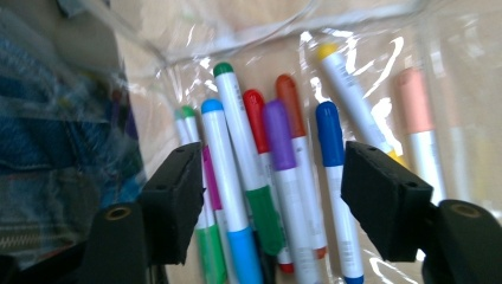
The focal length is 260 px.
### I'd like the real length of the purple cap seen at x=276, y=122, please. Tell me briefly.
It comes to about 4.7 centimetres.

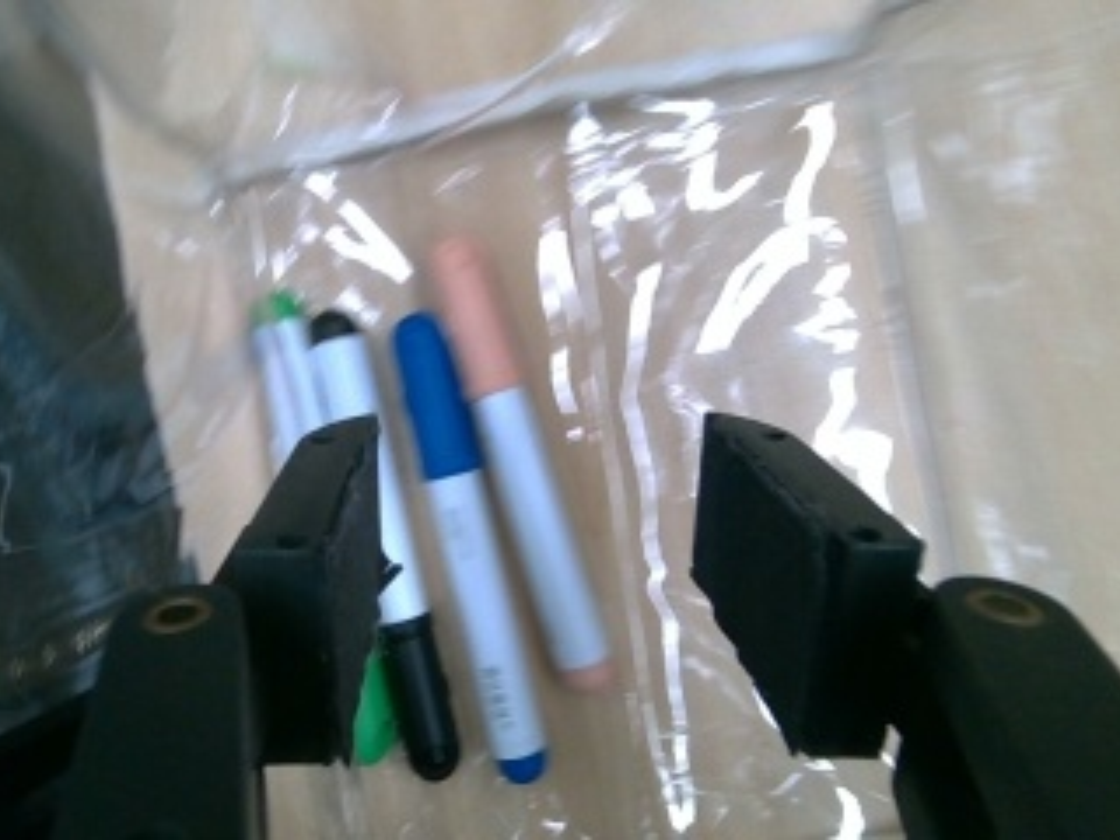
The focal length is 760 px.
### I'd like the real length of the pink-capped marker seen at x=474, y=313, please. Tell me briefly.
It comes to about 13.8 centimetres.

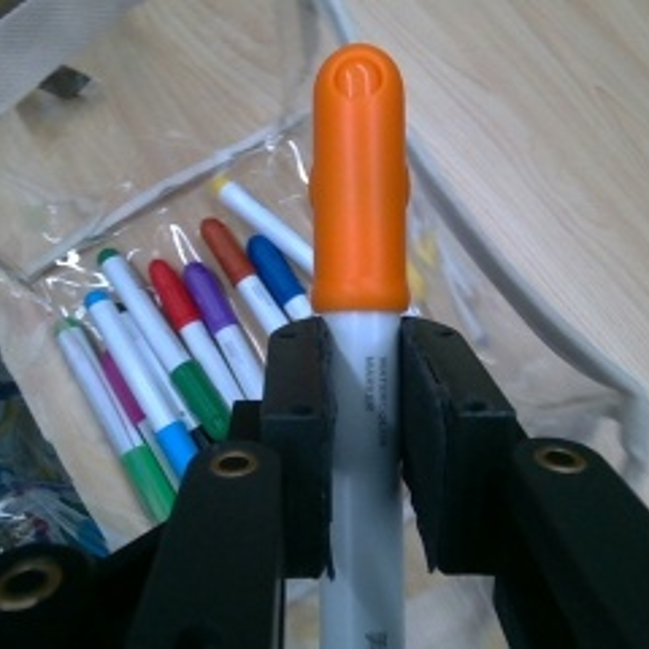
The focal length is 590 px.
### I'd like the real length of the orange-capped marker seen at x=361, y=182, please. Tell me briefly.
It comes to about 5.0 centimetres.

